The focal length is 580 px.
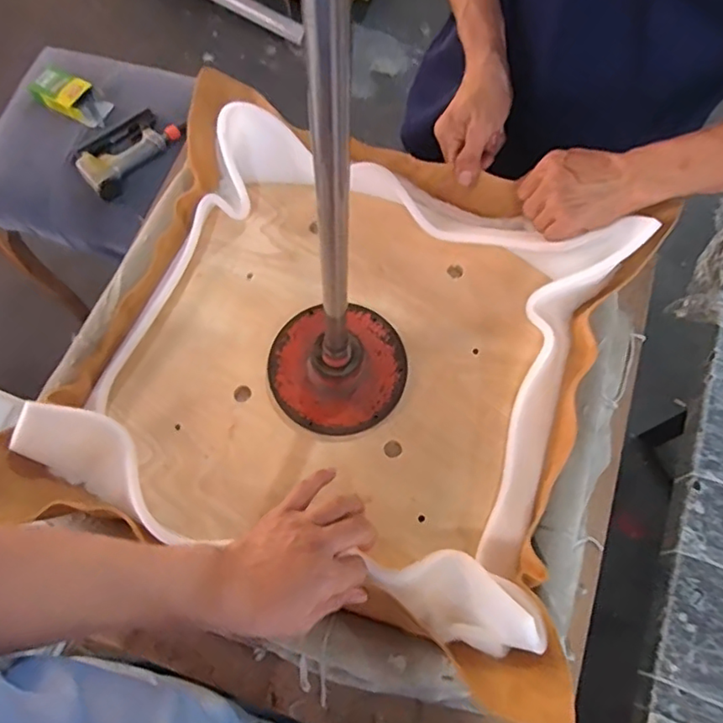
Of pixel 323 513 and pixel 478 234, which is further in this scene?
pixel 478 234

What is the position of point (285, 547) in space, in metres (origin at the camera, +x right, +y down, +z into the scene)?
(-0.061, 0.150, 0.458)

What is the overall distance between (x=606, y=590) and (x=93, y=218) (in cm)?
166.0

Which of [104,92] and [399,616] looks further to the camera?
[104,92]

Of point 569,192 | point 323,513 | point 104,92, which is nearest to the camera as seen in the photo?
point 323,513

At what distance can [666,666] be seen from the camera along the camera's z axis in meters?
0.83

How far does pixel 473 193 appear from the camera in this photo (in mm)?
662

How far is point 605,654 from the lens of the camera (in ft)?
5.12

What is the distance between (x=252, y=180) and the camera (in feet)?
2.32

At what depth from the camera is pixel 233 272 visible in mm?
669

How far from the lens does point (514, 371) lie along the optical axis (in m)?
0.63

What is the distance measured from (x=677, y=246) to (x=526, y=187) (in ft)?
4.63

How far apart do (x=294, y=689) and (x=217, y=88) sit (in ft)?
2.15

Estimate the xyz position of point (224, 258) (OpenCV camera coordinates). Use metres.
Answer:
(-0.162, -0.120, 0.678)

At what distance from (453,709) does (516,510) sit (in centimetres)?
19.9

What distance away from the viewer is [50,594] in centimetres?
36.2

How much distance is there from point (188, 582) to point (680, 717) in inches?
30.15

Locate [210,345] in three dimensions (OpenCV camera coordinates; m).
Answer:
(-0.167, -0.017, 0.631)

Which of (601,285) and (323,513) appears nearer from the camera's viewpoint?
(323,513)

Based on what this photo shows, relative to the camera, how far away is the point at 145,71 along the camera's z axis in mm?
1254

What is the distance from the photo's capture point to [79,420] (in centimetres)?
53.5

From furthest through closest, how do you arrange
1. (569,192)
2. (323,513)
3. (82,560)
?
1. (569,192)
2. (323,513)
3. (82,560)

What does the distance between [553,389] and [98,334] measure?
1.606 feet
